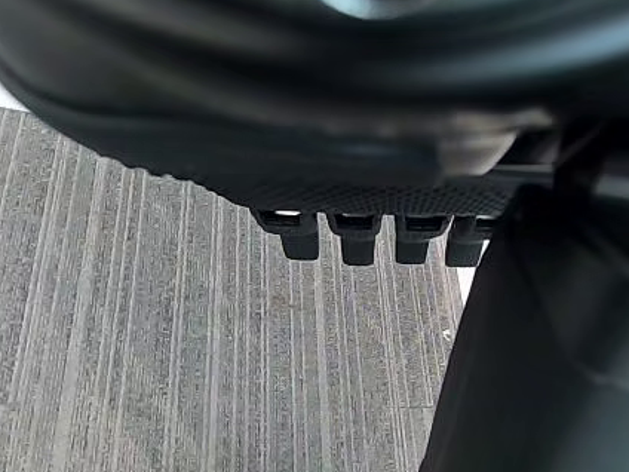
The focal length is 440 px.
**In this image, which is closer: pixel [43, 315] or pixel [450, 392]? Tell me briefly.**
Pixel [450, 392] is the nearer one.

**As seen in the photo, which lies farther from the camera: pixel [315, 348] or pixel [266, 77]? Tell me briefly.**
It would be pixel [315, 348].

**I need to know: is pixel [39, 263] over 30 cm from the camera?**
yes

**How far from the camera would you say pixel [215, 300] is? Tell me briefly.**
66.7 cm from the camera.

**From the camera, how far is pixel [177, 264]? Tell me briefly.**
Looks like 67.7 cm.

